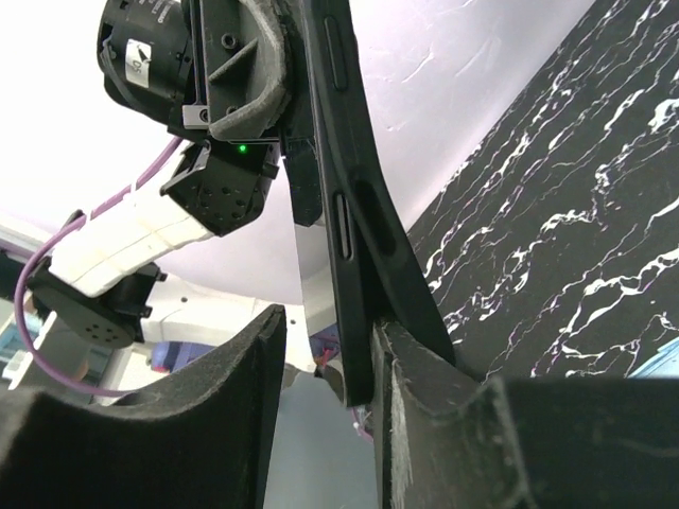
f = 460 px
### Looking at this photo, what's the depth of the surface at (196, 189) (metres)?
Somewhere near 0.325 metres.

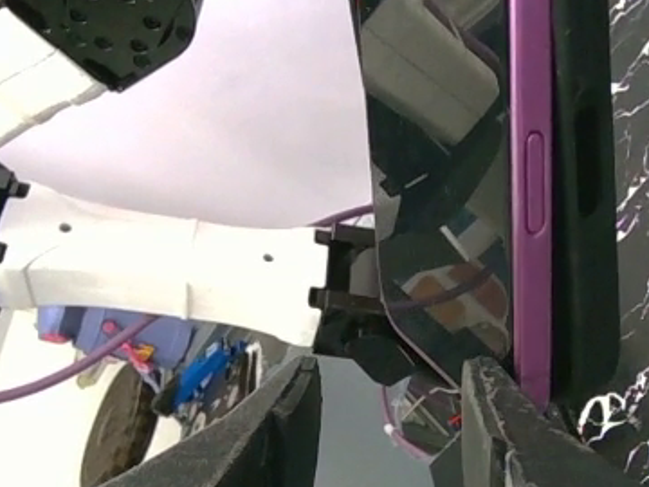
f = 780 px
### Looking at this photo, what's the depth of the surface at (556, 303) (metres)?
Somewhere near 0.140 metres.

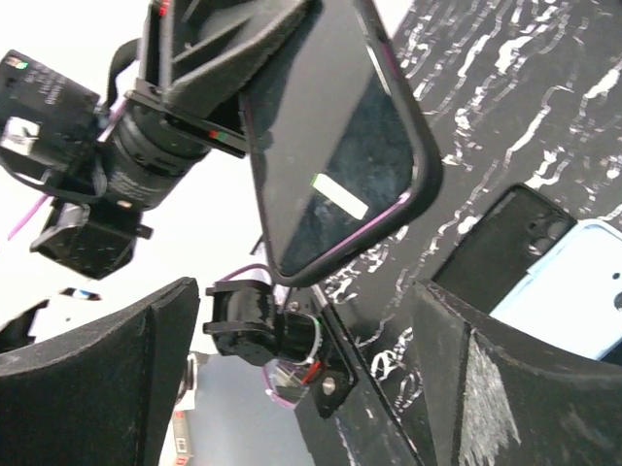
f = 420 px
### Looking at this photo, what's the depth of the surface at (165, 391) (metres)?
Somewhere near 0.115 metres.

